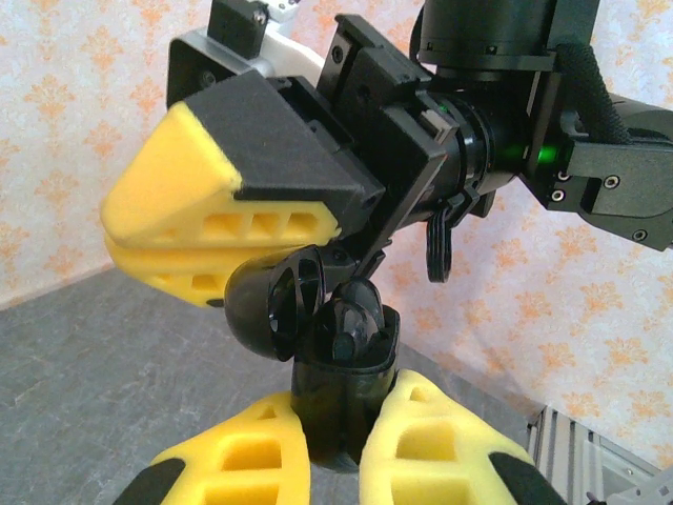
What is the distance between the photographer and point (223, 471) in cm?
6.1

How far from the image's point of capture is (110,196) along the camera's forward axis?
110 millimetres

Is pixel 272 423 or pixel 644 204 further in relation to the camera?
pixel 644 204

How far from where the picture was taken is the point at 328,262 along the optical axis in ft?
0.480

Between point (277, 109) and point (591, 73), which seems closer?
point (277, 109)

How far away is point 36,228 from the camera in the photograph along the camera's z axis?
57.6cm

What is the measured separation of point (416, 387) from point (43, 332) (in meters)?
0.632

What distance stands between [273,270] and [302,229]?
47 millimetres

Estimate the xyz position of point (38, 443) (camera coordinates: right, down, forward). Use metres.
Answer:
(-0.315, 0.204, 0.440)

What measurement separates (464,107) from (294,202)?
0.110 metres

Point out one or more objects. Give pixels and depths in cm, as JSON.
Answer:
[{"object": "glossy black plastic earbud", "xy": [355, 315], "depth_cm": 8.0}]

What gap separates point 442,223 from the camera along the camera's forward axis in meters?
0.176

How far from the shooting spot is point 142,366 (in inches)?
21.90

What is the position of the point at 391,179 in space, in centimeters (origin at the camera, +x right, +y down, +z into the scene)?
(1.9, -2.3, 13.1)

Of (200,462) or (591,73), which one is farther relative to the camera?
(591,73)

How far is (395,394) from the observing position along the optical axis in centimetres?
7.9

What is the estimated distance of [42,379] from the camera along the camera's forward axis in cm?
50.1

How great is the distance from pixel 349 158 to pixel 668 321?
0.662 m
